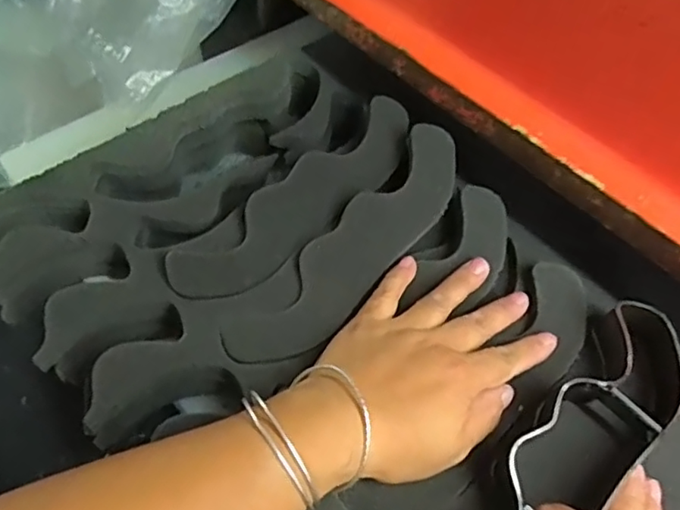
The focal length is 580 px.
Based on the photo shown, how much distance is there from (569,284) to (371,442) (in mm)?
185

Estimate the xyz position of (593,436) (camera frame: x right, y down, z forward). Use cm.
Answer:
(14.8, 10.6, 34.5)

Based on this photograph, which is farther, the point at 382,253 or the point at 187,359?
the point at 382,253

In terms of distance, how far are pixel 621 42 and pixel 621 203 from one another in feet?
0.303

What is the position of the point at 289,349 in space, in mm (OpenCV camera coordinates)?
(-32, 59, 361)

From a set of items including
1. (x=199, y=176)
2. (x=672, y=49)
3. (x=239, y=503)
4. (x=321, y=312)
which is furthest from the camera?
(x=199, y=176)

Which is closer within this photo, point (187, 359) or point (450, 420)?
point (450, 420)

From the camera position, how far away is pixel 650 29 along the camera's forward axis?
31.3cm

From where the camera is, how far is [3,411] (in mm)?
412

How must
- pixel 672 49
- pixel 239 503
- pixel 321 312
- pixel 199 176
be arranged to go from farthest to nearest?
pixel 199 176
pixel 321 312
pixel 672 49
pixel 239 503

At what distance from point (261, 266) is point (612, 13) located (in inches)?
9.97

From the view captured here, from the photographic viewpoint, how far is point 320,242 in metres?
0.391

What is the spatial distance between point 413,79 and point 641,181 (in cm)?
16.8

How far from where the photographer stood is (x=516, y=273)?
0.413m

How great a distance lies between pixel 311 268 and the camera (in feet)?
1.262

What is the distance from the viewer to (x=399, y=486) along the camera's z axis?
1.056 ft

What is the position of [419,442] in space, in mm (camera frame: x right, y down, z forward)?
(41, 98, 303)

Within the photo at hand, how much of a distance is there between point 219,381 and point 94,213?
0.155 metres

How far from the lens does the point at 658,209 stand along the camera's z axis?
0.351 metres

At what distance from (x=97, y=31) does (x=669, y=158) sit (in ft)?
1.258

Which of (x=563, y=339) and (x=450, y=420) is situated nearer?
(x=450, y=420)

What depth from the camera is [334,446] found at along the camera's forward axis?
28.1 centimetres

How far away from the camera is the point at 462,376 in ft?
1.069
